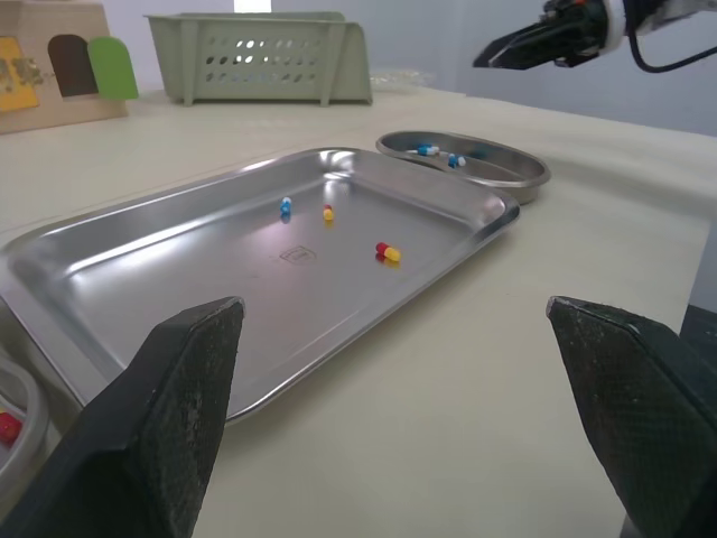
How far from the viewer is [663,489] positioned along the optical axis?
2.56 inches

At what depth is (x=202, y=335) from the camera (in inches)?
3.05

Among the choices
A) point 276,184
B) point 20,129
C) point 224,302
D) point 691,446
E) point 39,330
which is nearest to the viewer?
point 691,446

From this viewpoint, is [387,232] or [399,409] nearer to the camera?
[399,409]

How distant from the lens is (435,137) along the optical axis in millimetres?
492

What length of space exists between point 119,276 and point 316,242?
130 millimetres

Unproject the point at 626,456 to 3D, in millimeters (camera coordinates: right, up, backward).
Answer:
(45, -32, -73)

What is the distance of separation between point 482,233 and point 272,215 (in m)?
0.165

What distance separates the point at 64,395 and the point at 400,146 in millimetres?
391

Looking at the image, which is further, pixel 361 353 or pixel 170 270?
pixel 170 270

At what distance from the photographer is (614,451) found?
0.252ft

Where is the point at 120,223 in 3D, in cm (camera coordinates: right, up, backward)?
(-16.1, 3.1, -29.4)

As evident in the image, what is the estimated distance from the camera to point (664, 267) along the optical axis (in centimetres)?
31.1

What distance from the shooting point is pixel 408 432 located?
0.189 metres

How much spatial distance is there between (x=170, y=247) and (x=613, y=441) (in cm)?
29.0

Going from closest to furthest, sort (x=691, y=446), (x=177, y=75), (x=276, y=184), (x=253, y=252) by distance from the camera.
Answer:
(x=691, y=446) → (x=253, y=252) → (x=276, y=184) → (x=177, y=75)

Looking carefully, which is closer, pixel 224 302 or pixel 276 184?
pixel 224 302

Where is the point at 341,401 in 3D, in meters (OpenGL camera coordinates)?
(-0.009, -0.060, -0.201)

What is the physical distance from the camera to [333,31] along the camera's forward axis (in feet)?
2.014

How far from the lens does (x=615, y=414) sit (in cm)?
7.7

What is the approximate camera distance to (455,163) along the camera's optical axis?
0.462 metres

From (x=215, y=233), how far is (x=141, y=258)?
54 mm

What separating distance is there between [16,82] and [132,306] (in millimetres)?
417
